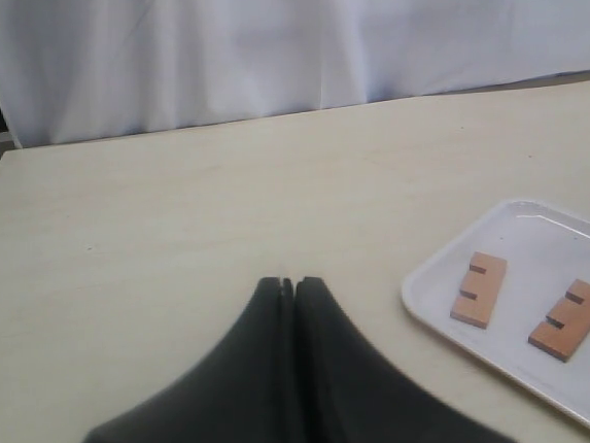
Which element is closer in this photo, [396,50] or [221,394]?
[221,394]

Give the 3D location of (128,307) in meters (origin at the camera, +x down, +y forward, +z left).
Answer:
(0.061, 0.366, 0.119)

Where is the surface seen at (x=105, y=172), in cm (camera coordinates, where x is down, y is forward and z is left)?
(-5.0, 51.9, 19.3)

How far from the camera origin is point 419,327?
348mm

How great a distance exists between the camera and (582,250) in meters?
0.41

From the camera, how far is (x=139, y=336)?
34.4 cm

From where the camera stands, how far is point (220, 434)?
57mm

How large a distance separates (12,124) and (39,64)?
0.257ft

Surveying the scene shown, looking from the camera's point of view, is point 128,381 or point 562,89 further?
point 562,89

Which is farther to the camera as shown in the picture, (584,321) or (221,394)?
(584,321)

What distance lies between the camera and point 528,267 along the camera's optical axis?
393mm

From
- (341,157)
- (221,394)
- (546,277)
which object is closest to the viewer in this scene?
(221,394)

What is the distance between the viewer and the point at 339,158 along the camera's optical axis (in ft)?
1.74

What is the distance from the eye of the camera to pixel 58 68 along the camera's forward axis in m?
0.53

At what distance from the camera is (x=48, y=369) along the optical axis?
1.064 ft

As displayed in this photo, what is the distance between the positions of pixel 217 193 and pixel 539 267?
0.28 meters

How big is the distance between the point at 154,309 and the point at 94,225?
0.13 metres

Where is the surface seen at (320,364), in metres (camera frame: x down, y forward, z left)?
(0.022, 0.081, -0.004)

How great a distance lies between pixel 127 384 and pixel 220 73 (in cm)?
36.5

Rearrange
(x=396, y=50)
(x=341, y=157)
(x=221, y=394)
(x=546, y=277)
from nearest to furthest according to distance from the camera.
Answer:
(x=221, y=394) → (x=546, y=277) → (x=341, y=157) → (x=396, y=50)

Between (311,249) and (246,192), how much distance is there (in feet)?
0.35

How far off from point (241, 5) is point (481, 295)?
14.65 inches

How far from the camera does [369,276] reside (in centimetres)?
38.7
